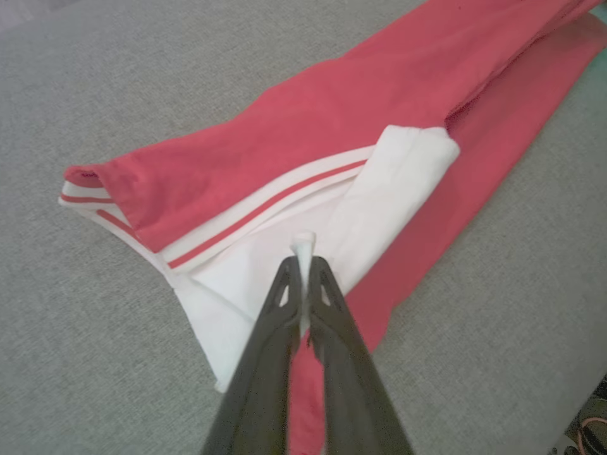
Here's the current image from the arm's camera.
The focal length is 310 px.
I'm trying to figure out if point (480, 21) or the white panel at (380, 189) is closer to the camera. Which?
white panel at (380, 189)
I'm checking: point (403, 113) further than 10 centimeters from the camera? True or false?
true
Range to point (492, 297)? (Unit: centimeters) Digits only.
18.3
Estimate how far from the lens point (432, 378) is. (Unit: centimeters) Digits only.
16.4
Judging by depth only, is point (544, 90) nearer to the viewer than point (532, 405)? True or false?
false
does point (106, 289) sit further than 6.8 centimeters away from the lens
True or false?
true
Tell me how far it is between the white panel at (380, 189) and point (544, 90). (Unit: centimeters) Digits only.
19.6
